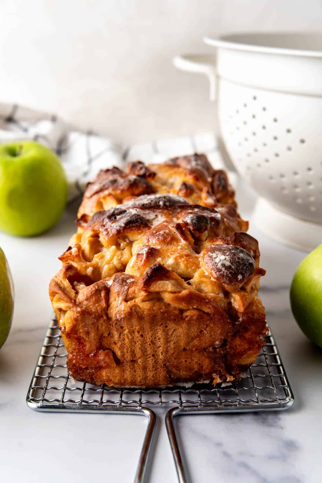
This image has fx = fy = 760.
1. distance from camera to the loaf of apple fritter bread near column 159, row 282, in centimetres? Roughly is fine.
about 43 cm
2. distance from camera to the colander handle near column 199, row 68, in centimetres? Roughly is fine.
about 62 cm
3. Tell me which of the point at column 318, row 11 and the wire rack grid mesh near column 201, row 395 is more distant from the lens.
the point at column 318, row 11
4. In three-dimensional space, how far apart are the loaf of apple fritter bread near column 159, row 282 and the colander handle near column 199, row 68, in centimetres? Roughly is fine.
about 25 cm
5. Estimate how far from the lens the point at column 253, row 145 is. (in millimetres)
about 591 mm
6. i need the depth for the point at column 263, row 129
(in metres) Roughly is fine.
about 0.57 m
